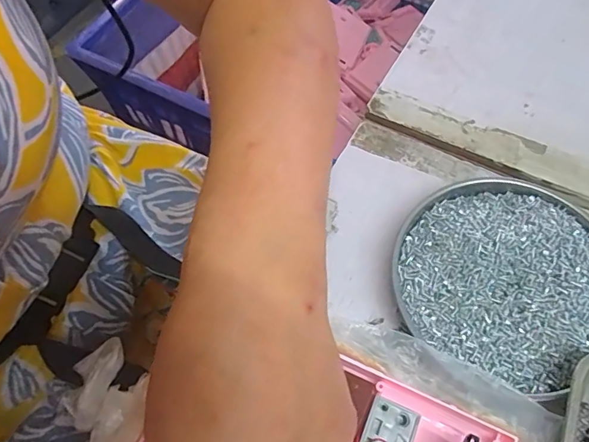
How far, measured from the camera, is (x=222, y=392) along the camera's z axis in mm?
154

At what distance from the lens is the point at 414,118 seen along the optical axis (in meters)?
0.353

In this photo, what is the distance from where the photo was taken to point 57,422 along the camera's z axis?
33.1 cm

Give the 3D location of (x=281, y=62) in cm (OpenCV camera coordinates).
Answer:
(-0.6, -7.4, 22.3)

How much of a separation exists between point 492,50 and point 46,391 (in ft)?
1.429

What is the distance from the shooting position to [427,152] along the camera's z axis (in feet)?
1.142

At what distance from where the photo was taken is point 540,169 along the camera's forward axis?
0.322m

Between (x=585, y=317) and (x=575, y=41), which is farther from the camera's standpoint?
(x=575, y=41)

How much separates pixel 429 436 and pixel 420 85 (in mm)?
256

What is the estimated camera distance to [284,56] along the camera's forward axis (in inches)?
8.88

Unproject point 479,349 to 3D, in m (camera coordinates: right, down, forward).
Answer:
(0.103, 0.071, 0.258)

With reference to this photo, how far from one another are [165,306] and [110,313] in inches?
1.80

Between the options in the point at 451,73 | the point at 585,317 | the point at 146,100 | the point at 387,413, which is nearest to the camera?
the point at 387,413

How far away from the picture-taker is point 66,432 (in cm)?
33.3

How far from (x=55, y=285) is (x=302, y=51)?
9.50 inches

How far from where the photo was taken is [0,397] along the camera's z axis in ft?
1.075

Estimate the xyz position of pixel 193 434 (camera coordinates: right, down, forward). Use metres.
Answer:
(-0.032, 0.068, 0.154)

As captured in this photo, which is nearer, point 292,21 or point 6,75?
point 6,75

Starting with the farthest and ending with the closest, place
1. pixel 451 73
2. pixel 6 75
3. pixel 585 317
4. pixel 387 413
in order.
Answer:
pixel 451 73 > pixel 585 317 > pixel 387 413 > pixel 6 75

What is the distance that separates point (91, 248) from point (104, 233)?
0.020 m

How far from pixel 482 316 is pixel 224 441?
0.583ft

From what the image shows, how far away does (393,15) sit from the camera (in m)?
1.192
